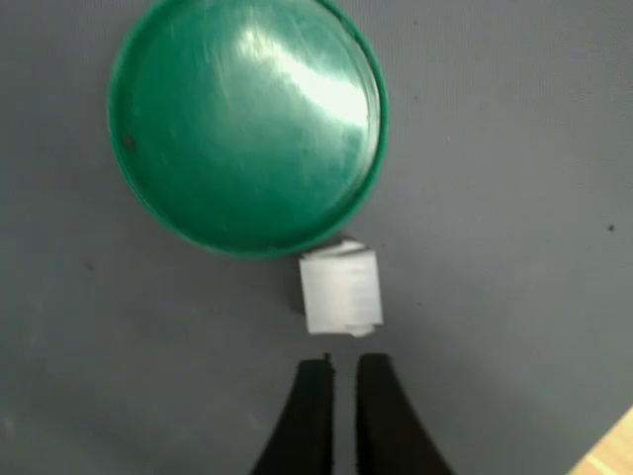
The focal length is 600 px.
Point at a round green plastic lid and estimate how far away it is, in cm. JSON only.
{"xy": [247, 104], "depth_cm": 19.3}
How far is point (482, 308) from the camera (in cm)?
20.3
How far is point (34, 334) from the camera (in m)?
0.214
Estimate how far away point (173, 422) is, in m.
0.217
